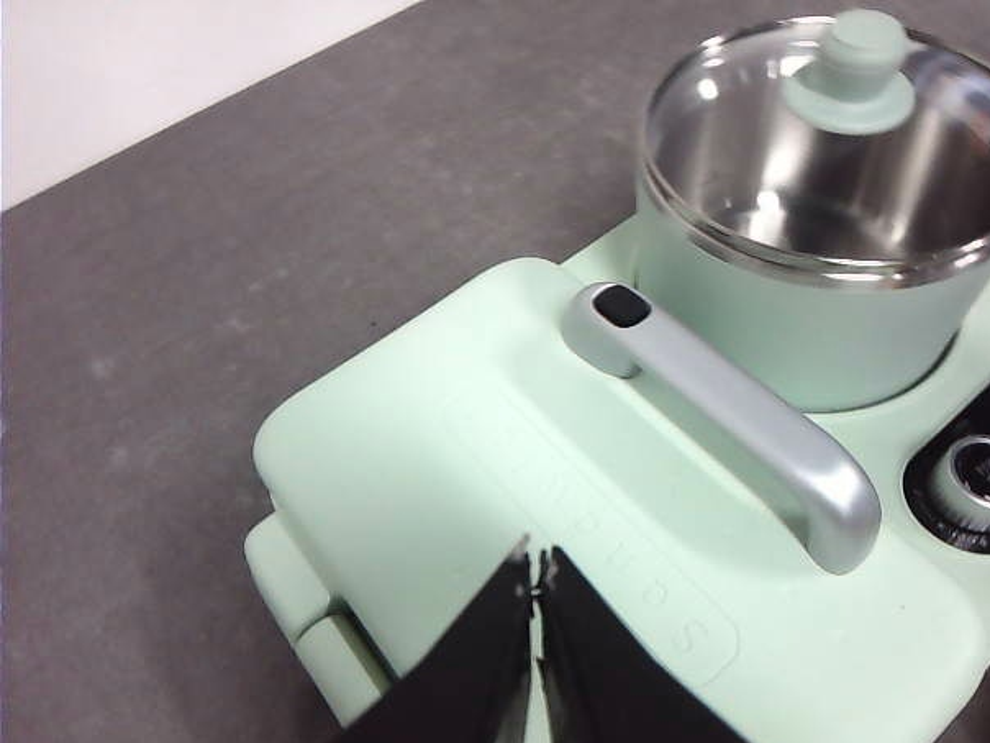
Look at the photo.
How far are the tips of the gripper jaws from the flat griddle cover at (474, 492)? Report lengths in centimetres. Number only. 16.6
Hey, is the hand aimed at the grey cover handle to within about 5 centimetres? No
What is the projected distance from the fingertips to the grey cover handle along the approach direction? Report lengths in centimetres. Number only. 13.0
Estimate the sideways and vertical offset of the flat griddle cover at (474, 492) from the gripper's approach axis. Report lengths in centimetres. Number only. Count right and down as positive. -2.5, 6.5
